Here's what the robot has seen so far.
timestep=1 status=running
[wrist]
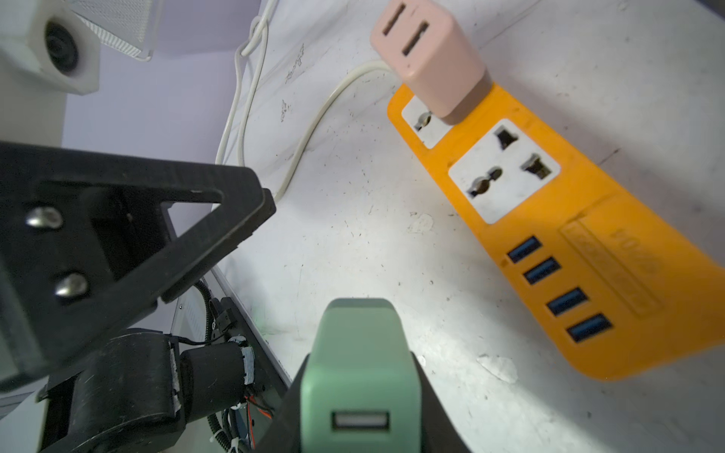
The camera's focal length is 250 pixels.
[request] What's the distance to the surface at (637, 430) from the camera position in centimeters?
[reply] 9.8
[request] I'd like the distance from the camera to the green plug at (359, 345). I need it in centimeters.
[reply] 6.4
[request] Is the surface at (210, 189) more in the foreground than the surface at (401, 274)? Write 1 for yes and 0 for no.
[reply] 1
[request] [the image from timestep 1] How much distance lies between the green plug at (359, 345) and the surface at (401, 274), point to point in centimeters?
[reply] 11.8
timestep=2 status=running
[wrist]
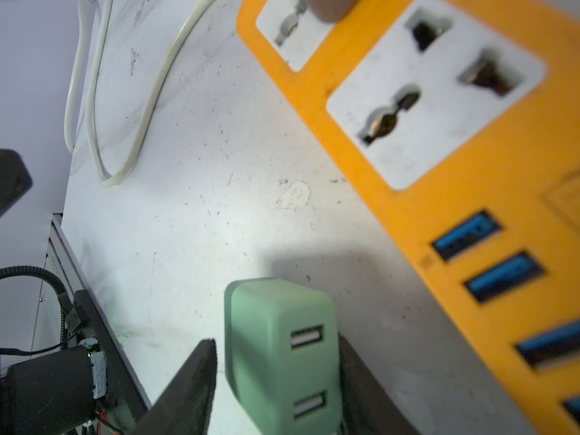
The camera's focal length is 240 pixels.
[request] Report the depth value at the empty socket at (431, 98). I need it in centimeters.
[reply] 6.0
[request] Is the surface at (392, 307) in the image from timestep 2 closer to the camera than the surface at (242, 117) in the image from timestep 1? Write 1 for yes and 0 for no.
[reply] 1
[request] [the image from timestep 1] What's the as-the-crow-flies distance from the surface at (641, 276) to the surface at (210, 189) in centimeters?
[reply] 15.0
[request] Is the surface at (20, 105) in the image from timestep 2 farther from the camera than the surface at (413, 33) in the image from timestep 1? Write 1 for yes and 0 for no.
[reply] 1
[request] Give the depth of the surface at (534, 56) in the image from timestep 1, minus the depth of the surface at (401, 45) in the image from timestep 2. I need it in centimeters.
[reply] 7.5
